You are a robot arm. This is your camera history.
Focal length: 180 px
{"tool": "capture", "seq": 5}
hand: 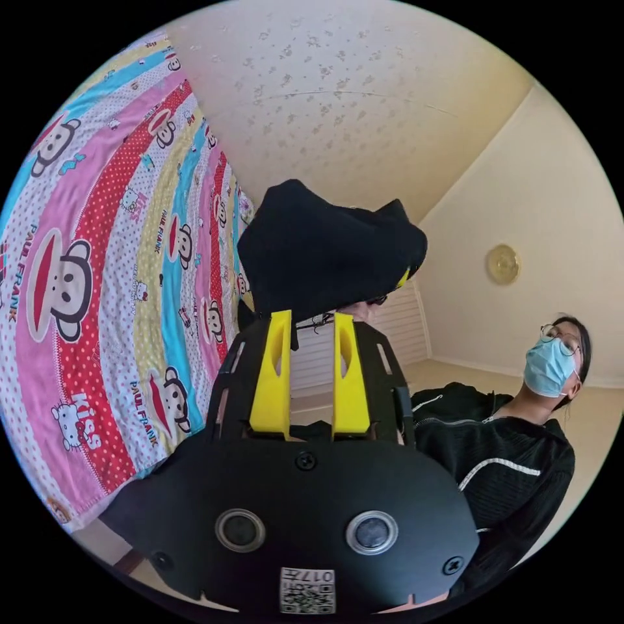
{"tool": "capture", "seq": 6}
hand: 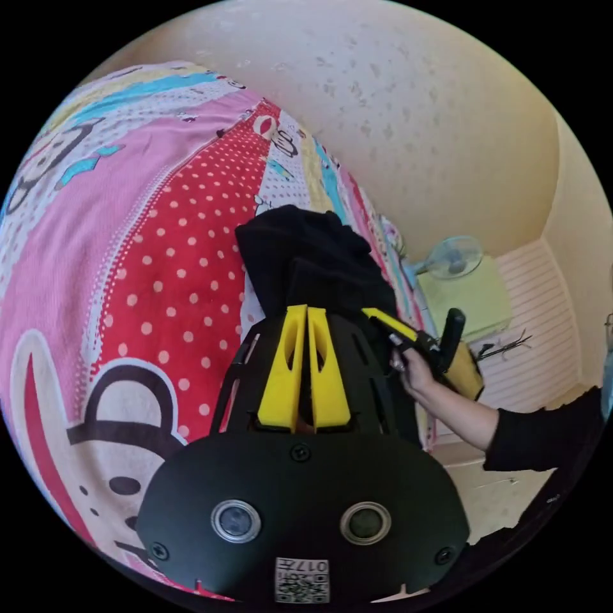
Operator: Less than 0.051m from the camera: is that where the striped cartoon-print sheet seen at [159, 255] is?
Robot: no
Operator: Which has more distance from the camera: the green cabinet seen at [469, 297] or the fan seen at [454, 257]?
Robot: the green cabinet
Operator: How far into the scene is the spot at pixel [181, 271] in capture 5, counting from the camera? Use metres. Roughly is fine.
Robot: 0.6m
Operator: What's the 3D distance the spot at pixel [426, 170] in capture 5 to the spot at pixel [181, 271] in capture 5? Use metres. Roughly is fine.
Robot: 2.4m
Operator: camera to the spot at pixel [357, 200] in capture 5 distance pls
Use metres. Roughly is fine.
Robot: 1.9m
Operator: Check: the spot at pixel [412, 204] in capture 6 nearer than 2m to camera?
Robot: yes
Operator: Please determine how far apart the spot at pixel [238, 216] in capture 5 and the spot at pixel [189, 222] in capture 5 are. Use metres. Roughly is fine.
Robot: 0.8m
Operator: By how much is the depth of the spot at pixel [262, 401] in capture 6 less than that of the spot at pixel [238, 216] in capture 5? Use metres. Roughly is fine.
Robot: 1.3m
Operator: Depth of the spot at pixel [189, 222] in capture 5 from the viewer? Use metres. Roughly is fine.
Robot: 0.7m
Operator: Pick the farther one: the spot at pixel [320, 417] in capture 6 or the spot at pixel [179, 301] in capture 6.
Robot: the spot at pixel [179, 301] in capture 6
